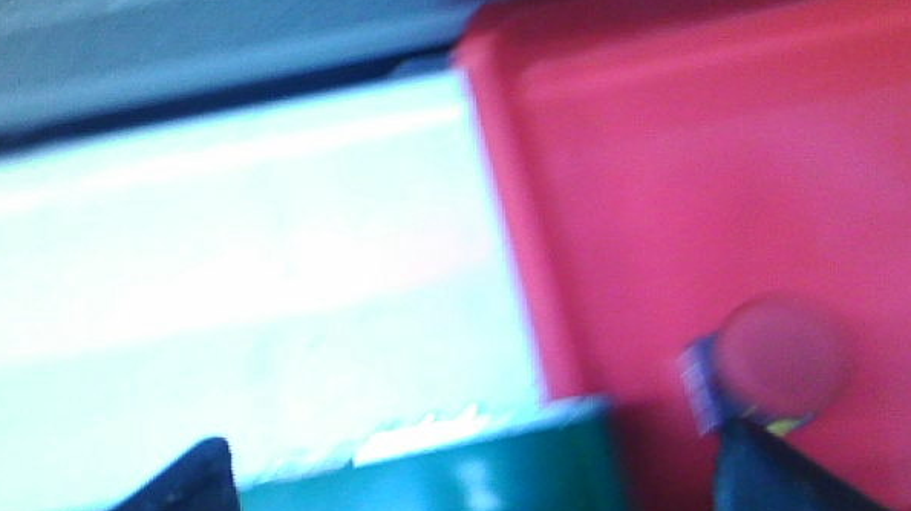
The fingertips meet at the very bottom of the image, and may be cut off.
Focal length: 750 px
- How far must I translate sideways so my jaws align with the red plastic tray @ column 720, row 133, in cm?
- 10.2 centimetres right.
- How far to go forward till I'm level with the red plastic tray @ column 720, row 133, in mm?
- 224 millimetres.
